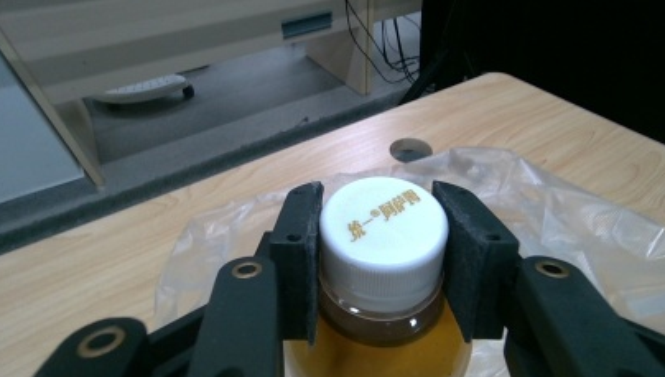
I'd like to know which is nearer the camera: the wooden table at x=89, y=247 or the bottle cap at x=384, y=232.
the bottle cap

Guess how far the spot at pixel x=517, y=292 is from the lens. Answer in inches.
~2.6 in

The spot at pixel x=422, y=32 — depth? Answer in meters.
~1.406 m

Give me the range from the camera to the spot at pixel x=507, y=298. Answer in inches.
~2.8 in

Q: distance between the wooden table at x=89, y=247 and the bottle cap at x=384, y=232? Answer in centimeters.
~34.3 cm

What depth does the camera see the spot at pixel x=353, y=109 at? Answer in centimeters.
~160.2 cm

